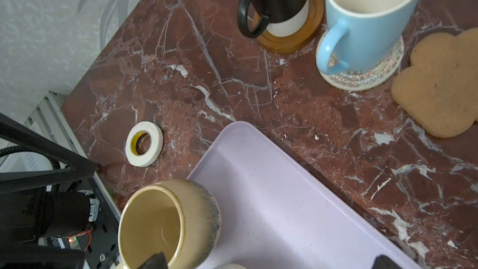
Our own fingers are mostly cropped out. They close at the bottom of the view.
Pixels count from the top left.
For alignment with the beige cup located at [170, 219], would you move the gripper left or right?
left
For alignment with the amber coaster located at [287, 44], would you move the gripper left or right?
right
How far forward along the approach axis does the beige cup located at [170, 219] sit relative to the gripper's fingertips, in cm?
14.4
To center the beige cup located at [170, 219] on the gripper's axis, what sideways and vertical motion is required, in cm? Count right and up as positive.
(-12.3, -11.9)
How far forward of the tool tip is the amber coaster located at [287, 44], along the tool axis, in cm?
27.3
